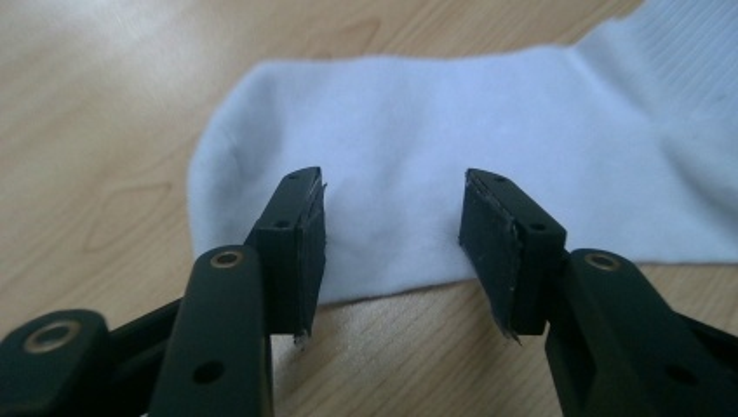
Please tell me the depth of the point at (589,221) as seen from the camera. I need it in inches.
Around 4.6 in
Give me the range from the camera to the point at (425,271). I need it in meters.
Around 0.111 m
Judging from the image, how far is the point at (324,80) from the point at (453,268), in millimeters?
Around 82 mm
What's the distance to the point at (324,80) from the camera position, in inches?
Around 5.5 in
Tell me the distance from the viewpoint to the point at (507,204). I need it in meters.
Around 0.082 m
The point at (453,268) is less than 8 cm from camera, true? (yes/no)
No
